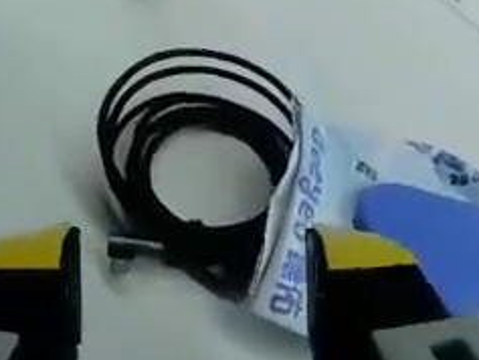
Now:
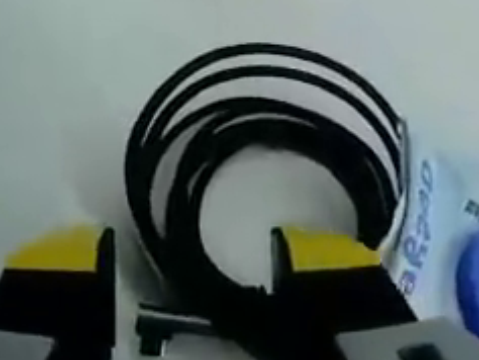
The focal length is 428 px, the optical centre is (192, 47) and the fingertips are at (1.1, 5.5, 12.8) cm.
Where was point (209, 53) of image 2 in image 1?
[151, 56]
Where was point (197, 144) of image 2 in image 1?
[146, 123]
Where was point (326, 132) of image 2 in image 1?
[245, 117]
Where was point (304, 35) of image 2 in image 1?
[228, 41]
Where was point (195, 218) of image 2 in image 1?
[147, 173]
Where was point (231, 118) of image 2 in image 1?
[171, 105]
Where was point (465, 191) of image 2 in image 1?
[354, 153]
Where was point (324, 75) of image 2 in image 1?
[242, 73]
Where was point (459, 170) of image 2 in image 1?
[347, 138]
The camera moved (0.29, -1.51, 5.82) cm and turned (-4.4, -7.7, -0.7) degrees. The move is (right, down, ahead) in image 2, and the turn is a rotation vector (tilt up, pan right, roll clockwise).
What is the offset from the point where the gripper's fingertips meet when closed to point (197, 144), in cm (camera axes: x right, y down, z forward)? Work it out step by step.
Match in image 1: (146, 123)
Lens distortion: small
With the camera's turn undone = (146, 123) rotated by (4.4, 7.7, 0.7) degrees = (203, 89)
Disparity in y = 89 - 144 = -55 px
Pixels from centre = 89 - 47 = 42 px
Depth = (focal length · move down - pixels from centre · move ahead) / disparity = (428 · (-1.51) - 42 · 5.82) / (-55) = (-646.28 - 244.44) / (-55) = -890.72 / (-55) = 16.2 cm
Right of the camera = (x - centre x) · depth / focal length = (197 - 192) · 16.2 / 428 = 0.2 cm
Down from the camera = (y - centre y) · depth / focal length = (144 - 47) · 16.2 / 428 = 3.7 cm
Offset = (right, down, depth) - fingertips = (0.2, 3.7, 16.2) - (1.1, 5.5, 12.8) = (-0.9, -1.8, 3.4) cm
Would closing now pinch that exact spot? no
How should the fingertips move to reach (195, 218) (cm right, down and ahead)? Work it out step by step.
Match in image 1: (147, 173)
Lens distortion: large, but it mostly cancels out here
With the camera's turn undone = (147, 173) rotated by (4.4, 7.7, 0.7) degrees = (204, 137)
Disparity in y = 137 - 218 = -81 px
Pixels from centre = 137 - 47 = 90 px
Depth = (focal length · move down - pixels from centre · move ahead) / disparity = (428 · (-1.51) - 90 · 5.82) / (-81) = (-646.28 - 523.8) / (-81) = -1170.08 / (-81) = 14.4 cm
Right of the camera ≈ 0.1 cm
Down from the camera ≈ 6.1 cm
Offset = (right, down, depth) - fingertips = (0.1, 6.1, 14.4) - (1.1, 5.5, 12.8) = (-1.0, 0.6, 1.6) cm
Would closing now pinch that exact spot? no
